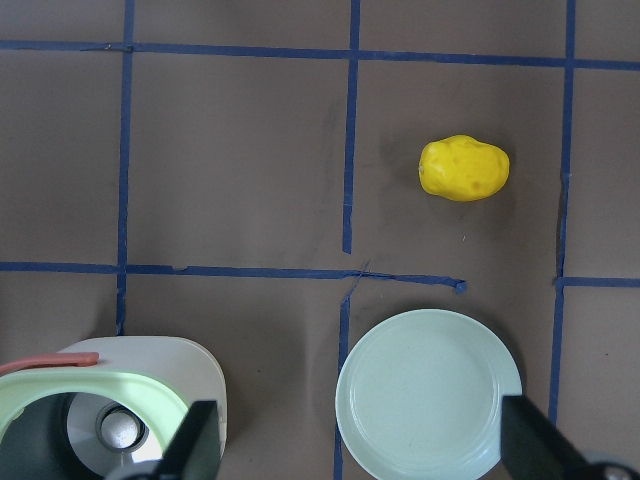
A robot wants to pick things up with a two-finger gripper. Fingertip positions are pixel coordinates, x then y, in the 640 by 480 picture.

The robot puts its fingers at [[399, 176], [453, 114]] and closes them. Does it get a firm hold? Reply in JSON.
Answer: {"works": false, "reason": "slips"}

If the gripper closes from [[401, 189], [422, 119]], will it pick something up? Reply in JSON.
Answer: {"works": false, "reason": "slips"}

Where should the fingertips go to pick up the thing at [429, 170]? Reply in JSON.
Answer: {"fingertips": [[456, 210], [466, 128]]}

